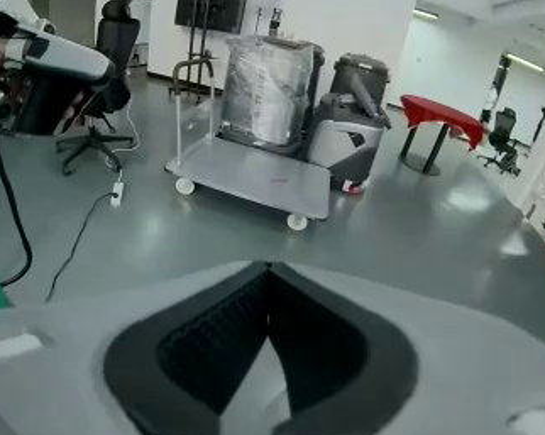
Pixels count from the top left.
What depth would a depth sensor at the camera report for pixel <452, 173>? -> 2.91 metres.
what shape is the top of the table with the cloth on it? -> the tabletop looks round.
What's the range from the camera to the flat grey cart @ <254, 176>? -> 1.70 metres.
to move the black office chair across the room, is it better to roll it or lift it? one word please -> roll
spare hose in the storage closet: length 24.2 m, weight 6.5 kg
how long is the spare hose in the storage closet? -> 24.2 m
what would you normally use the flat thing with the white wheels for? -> it's used for moving heavy or bulky loads across the floor.
